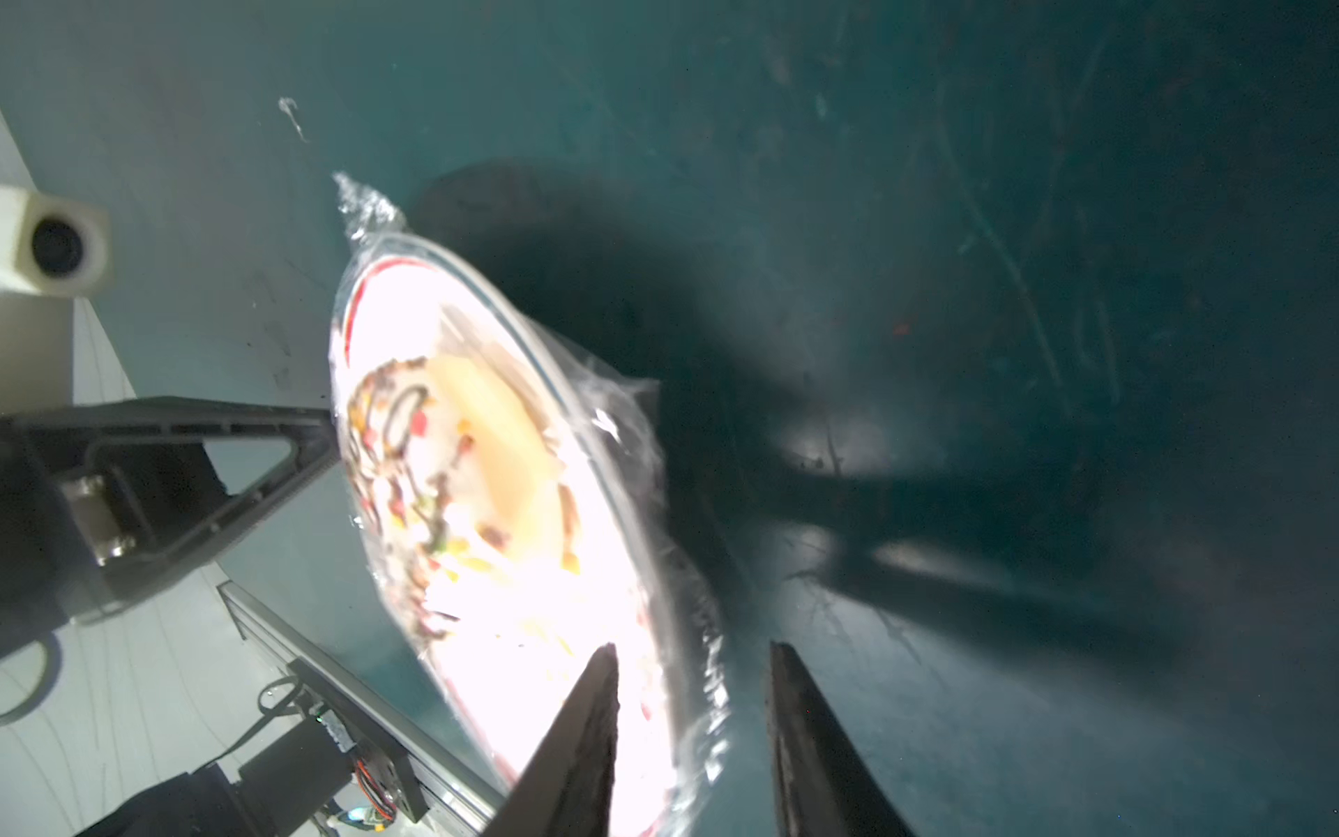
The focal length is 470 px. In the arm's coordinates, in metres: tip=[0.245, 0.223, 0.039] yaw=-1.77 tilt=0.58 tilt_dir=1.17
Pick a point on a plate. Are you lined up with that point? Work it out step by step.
Plate: pixel (507, 472)
Where the gripper would land: (760, 589)
Offset right in the picture ≈ -0.051 m
Offset up in the picture ≈ 0.031 m
Picture right, in the arm's axes = (cos(yaw), sin(yaw)) = (cos(-1.77), sin(-1.77)) = (-0.198, -0.980)
Picture up, in the arm's axes = (-sin(yaw), cos(yaw)) = (0.980, -0.198)
Move = offset right * picture right + offset up * picture up = -0.051 * (-0.198, -0.980) + 0.031 * (0.980, -0.198) = (0.040, 0.044) m
Goal = tip + move = (0.245, 0.223) + (0.040, 0.044) = (0.285, 0.267) m
Length of the move = sqrt(0.040^2 + 0.044^2) = 0.059 m
Lined up (within 0.02 m)? 0.059 >= 0.02, so no
